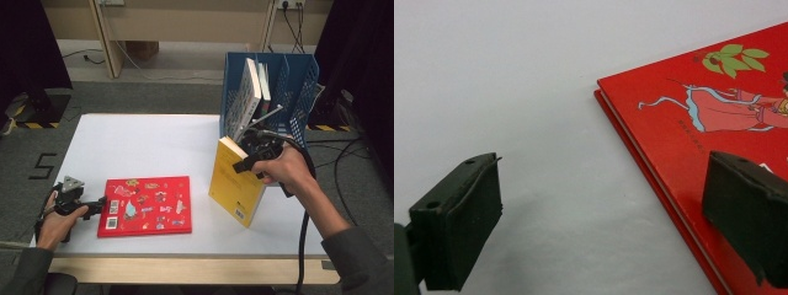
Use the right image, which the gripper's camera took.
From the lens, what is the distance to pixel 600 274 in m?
0.100

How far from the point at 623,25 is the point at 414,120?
140 mm

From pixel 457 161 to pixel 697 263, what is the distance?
11.2 cm

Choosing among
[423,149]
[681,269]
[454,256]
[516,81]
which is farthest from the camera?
[516,81]

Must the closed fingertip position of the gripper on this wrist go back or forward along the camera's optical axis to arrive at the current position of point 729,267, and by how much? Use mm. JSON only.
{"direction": "back", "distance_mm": 20}

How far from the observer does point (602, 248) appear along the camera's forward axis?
10.5cm

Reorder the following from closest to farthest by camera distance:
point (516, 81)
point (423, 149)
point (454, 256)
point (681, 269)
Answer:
point (454, 256), point (681, 269), point (423, 149), point (516, 81)

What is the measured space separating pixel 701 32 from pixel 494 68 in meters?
0.136

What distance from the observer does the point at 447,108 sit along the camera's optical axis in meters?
0.138

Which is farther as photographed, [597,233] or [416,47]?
[416,47]

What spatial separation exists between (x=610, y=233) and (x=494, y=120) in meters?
0.080

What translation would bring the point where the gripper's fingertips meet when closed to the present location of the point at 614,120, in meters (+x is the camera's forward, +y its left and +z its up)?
(0.021, -0.007, 0.021)

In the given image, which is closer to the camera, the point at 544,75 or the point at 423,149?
the point at 423,149

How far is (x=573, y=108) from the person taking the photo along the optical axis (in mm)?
142

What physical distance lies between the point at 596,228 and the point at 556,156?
0.126 ft

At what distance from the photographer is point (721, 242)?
0.098m

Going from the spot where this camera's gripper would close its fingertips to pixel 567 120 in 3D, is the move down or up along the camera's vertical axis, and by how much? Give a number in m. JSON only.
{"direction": "up", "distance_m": 0.021}

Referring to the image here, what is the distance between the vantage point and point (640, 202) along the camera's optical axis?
11.6cm

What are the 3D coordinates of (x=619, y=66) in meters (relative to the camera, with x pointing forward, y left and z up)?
(0.160, -0.017, 0.049)

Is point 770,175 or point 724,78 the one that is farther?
point 724,78

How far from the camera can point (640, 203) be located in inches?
4.57

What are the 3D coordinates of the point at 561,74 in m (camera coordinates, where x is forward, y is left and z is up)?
(0.154, 0.018, 0.042)

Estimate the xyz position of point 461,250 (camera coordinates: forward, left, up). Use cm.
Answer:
(6.4, 3.2, -2.5)

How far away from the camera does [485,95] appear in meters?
0.144

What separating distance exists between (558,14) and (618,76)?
81 millimetres

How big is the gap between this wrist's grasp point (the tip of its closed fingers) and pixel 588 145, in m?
0.020

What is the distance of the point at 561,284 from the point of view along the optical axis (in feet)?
0.322
